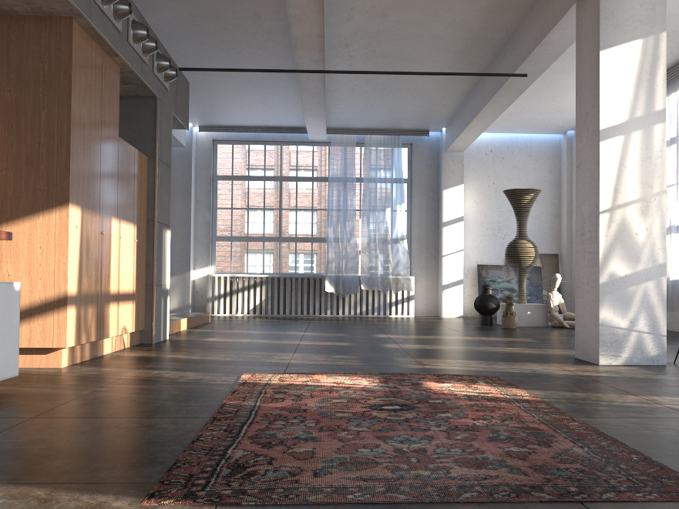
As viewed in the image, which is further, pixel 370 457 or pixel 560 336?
pixel 560 336

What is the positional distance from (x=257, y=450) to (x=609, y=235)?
417 cm

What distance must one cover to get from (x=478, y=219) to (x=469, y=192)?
0.61m

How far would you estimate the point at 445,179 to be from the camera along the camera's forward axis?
14.4 meters

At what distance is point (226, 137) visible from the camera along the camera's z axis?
14.7m

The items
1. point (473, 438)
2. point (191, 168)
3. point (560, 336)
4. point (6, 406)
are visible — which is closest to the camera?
point (473, 438)

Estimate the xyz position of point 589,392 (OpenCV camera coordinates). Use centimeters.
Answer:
(156, 86, 421)

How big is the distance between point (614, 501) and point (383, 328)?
8380 mm

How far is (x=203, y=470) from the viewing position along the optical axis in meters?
2.38

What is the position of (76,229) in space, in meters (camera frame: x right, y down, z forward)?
(-2.07, -0.19, 5.46)

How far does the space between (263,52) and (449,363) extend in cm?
592

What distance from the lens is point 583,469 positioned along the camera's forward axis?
2.41 meters

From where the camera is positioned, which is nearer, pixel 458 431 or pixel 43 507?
pixel 43 507

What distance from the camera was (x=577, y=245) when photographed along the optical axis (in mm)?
6277

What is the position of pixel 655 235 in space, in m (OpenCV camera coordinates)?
(2.71, -0.17, 5.78)

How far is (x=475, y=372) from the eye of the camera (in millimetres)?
5171

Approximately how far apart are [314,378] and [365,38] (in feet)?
19.5

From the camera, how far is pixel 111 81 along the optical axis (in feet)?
20.7

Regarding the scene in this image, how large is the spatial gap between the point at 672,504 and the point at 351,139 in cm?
1296

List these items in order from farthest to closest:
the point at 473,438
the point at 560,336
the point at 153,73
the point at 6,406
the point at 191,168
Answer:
1. the point at 191,168
2. the point at 560,336
3. the point at 153,73
4. the point at 6,406
5. the point at 473,438

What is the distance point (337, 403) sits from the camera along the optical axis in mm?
3699

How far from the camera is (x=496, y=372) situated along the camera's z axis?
5.18 meters

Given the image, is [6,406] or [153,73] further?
[153,73]
